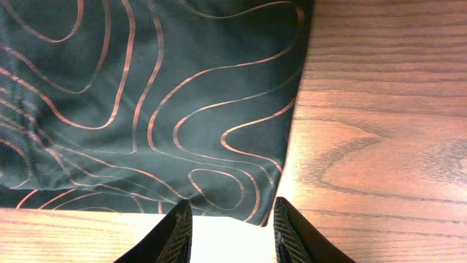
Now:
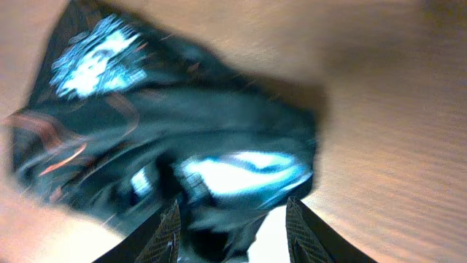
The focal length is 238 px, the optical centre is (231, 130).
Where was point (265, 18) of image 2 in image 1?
out of view
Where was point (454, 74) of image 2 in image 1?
out of view
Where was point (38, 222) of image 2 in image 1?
out of view
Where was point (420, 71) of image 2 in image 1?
out of view
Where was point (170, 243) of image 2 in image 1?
on the gripper
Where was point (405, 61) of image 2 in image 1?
out of view
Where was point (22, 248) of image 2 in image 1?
out of view
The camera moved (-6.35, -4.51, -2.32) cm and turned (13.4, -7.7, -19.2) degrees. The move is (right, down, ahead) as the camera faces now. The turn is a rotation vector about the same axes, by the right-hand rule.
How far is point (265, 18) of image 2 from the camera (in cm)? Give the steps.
In image 1: out of view, so can't triangulate
Depth: about 17.0 cm
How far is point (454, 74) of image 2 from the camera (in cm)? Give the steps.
In image 1: out of view, so can't triangulate
Depth: about 14.7 cm
